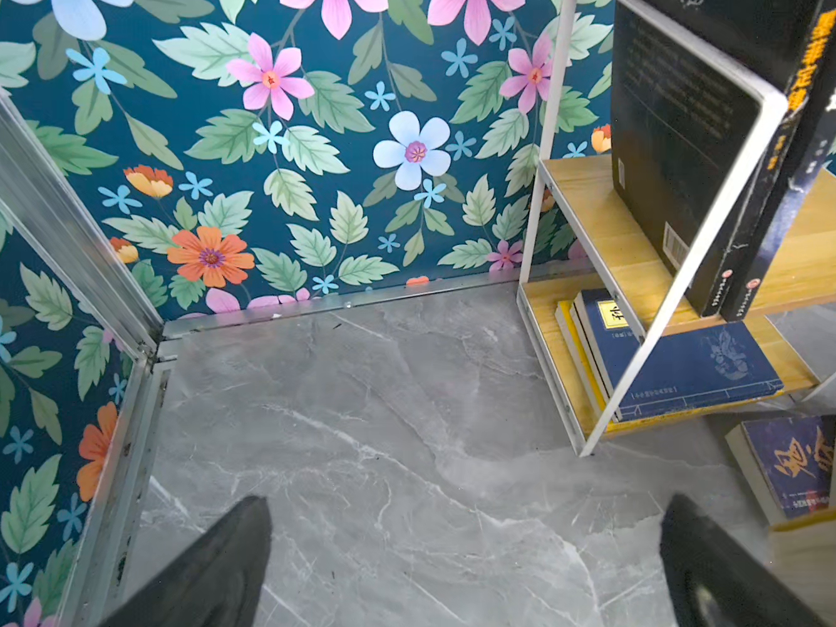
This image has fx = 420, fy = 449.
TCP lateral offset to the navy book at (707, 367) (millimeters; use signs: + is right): 252
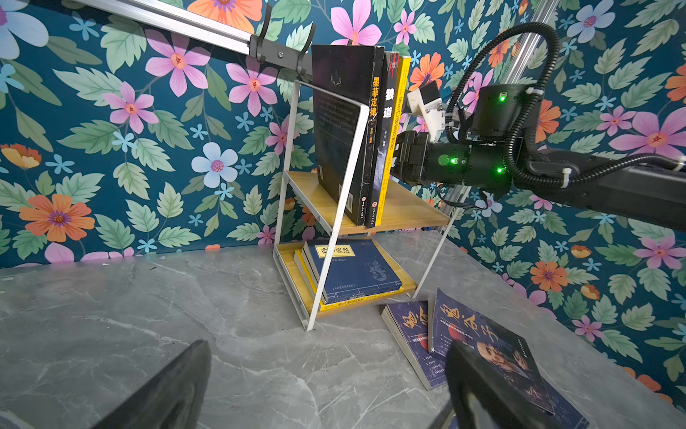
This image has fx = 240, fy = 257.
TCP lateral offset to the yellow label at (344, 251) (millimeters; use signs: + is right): 38
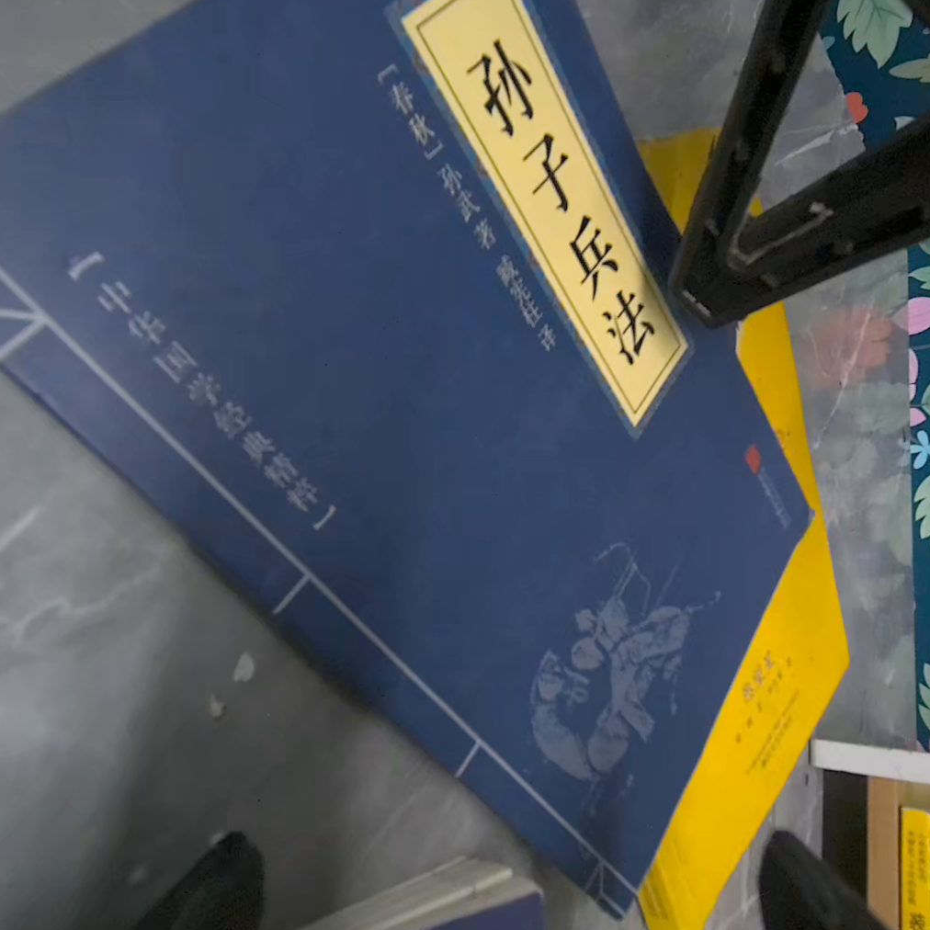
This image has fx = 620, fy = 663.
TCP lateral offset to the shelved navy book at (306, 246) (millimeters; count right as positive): -31
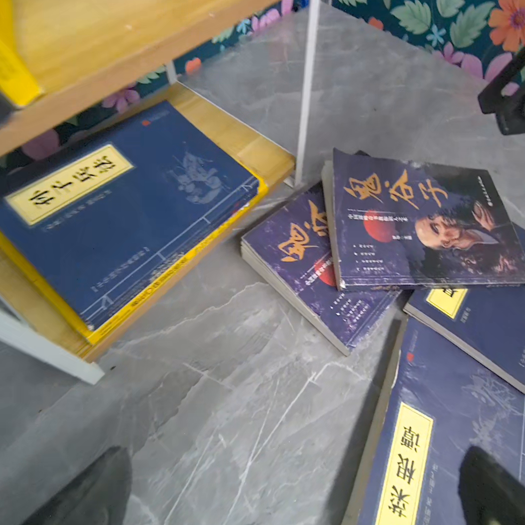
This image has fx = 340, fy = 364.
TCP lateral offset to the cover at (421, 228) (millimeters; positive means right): 138
